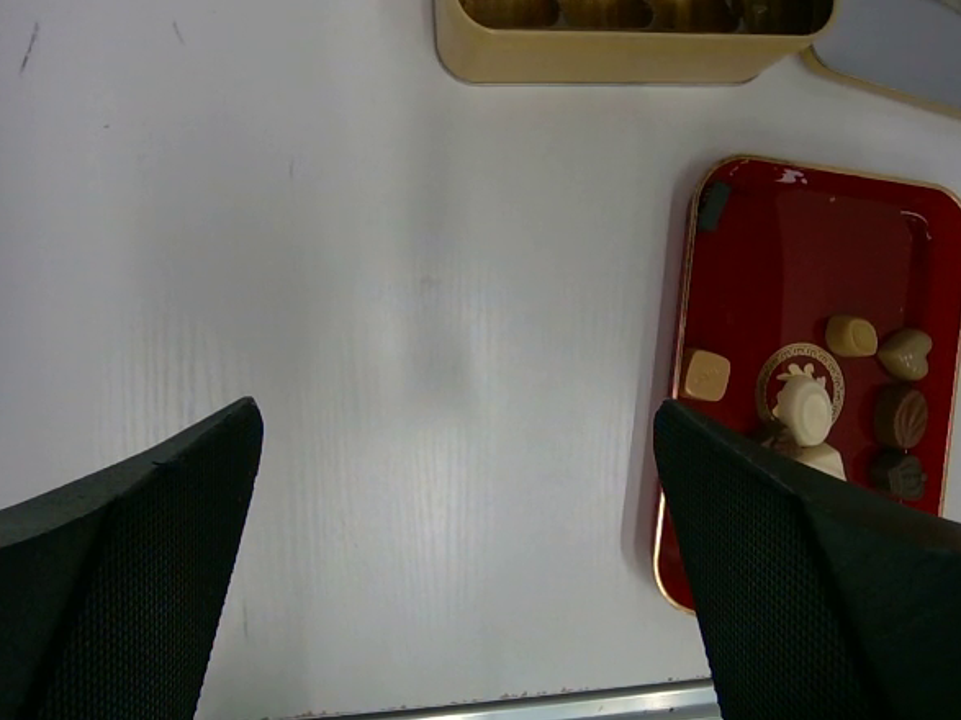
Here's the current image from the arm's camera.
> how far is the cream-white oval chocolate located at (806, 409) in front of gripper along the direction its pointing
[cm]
It's 10.7 cm.
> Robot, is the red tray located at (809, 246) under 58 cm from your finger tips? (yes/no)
Yes
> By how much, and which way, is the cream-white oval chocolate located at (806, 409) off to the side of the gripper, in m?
From here, 0.183 m to the right.
